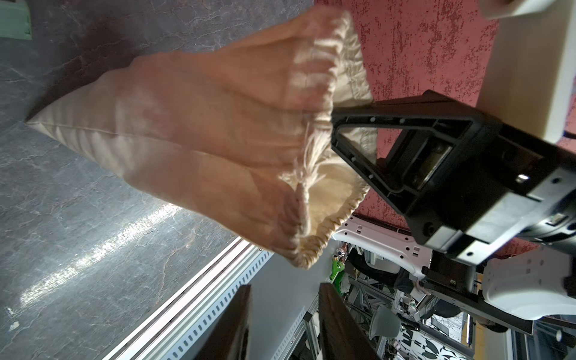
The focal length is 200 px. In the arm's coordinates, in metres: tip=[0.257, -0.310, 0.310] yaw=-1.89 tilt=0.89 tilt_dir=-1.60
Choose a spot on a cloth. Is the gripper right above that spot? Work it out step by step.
Cloth: pixel (274, 180)
Where the gripper would land: (122, 182)
Gap right in the image ≈ 0.004 m
Gap up in the image ≈ 0.050 m
Image right, in the arm's axes = (cos(yaw), sin(yaw)) = (cos(-1.89), sin(-1.89)) = (-0.314, -0.949)
Image up, in the arm's axes = (-sin(yaw), cos(yaw)) = (0.949, -0.314)
Move = gap right × image right + gap up × image up = 0.004 × (-0.314, -0.949) + 0.050 × (0.949, -0.314) = (0.046, -0.019) m
New position = tip + move = (0.257, -0.310) + (0.046, -0.019) = (0.303, -0.329) m
Distance to move = √(0.046² + (-0.019)²) = 0.050 m
Lined up (within 0.02 m)? 0.050 ≥ 0.02, so no
